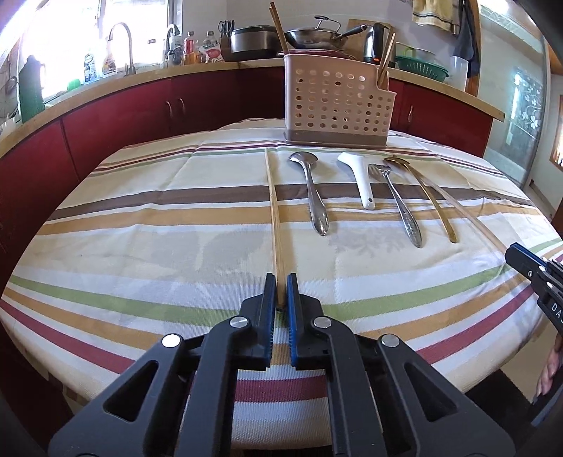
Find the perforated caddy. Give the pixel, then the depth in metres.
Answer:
(334,105), 0.281 metres

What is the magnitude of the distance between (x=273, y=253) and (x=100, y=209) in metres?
0.222

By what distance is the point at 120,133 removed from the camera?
1.523ft

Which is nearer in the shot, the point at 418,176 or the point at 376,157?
the point at 418,176

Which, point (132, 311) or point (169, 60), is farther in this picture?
point (169, 60)

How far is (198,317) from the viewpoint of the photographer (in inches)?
4.39

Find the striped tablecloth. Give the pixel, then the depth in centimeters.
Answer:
(140, 225), 17.2 centimeters

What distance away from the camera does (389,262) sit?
0.143 meters

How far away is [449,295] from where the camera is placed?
11.5 cm

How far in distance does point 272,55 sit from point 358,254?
3.714 ft

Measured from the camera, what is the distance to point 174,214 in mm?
184

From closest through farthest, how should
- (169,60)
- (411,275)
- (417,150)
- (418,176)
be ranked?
(411,275)
(418,176)
(417,150)
(169,60)

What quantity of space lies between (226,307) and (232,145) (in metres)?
0.272

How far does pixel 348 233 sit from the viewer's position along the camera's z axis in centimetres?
16.6

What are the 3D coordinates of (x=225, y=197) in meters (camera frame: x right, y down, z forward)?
(-0.054, -0.029, 0.205)

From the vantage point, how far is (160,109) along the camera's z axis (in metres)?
0.557

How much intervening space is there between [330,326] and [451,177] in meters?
0.345

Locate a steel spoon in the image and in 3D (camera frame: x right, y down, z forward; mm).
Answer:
(313, 193), at (30, -32, 203)

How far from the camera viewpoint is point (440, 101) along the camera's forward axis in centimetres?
50.1

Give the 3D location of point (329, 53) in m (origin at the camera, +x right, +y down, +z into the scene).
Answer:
(0.209, -0.758, 0.704)
